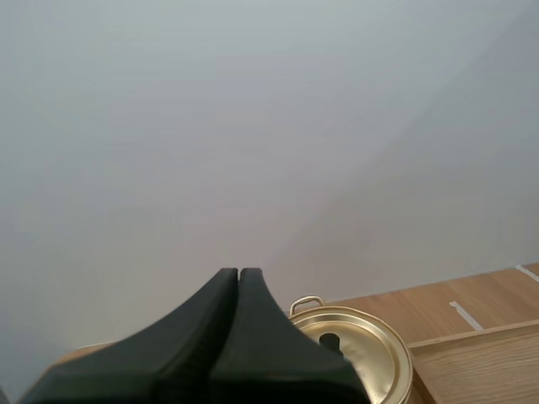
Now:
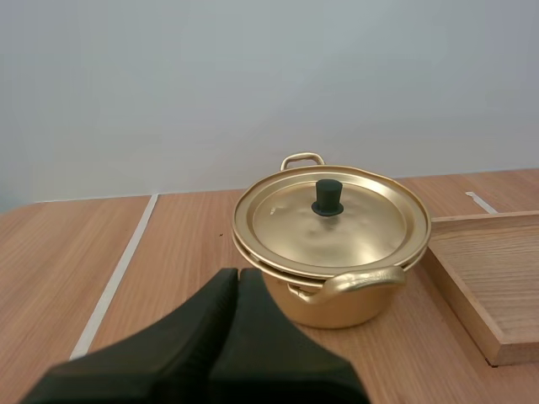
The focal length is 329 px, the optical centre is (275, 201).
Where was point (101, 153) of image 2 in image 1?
[139, 300]
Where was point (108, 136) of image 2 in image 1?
[145, 286]
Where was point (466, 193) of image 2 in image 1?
[450, 303]
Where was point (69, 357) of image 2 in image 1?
out of view
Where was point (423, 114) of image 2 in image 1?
[402, 240]
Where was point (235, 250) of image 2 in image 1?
hidden
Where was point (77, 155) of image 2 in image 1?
[118, 303]
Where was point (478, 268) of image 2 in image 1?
[463, 390]
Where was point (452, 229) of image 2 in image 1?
[439, 349]
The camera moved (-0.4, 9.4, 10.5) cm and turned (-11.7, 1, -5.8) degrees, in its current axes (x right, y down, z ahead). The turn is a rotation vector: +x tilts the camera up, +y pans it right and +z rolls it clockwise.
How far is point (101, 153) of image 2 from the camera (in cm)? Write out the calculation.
Match in image 1: (139, 300)
Lens distortion: small
Without the rotation = (139, 300) rotated by (11.7, -1, 5.8) degrees = (131, 217)
Disparity in y = 217 - 153 = 64 px
Pixels from centre = 217 - 201 = 16 px
Depth = (focal length * move down - pixels from centre * move ahead) / disparity = (329 * 9.4 - 16 * 10.5) / 64 = (3092.6 - 168) / 64 = 2924.6 / 64 = 45.7 cm
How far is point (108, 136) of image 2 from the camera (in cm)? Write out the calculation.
Match in image 1: (145, 286)
Lens distortion: small
Without the rotation = (145, 286) rotated by (11.7, -1, 5.8) degrees = (137, 204)
Disparity in y = 204 - 136 = 68 px
Pixels from centre = 204 - 201 = 3 px
Depth = (focal length * move down - pixels from centre * move ahead) / disparity = (329 * 9.4 - 3 * 10.5) / 68 = (3092.6 - 31.5) / 68 = 3061.1 / 68 = 45.0 cm
